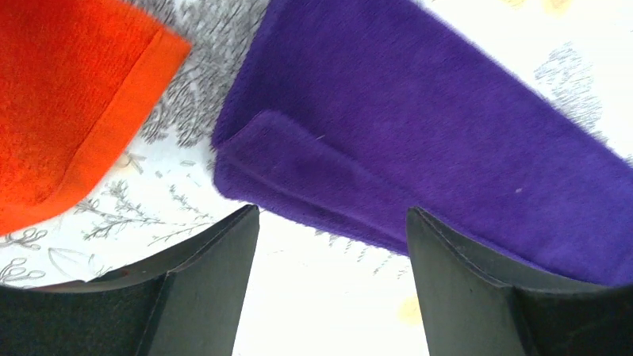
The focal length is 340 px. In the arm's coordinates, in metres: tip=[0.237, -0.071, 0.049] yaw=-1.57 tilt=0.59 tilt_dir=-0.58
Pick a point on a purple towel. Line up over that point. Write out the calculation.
Purple towel: at (377, 124)
Spot straight below the gripper: (307, 178)
Error right in the image ~ 0.042 m
Error up in the image ~ 0.026 m
Image right, in the arm's axes = (cos(yaw), sin(yaw)) = (cos(-1.57), sin(-1.57)) = (0.001, -1.000)
Image up, in the arm's axes = (-sin(yaw), cos(yaw)) = (1.000, 0.001)
Move = error right * image right + error up * image up = 0.042 * (0.001, -1.000) + 0.026 * (1.000, 0.001) = (0.026, -0.042) m
New position = tip + move = (0.237, -0.071) + (0.026, -0.042) = (0.263, -0.113) m
Distance to move = sqrt(0.026**2 + (-0.042)**2) = 0.049 m
Lined up already (within 0.02 m)? 0.049 >= 0.02, so no
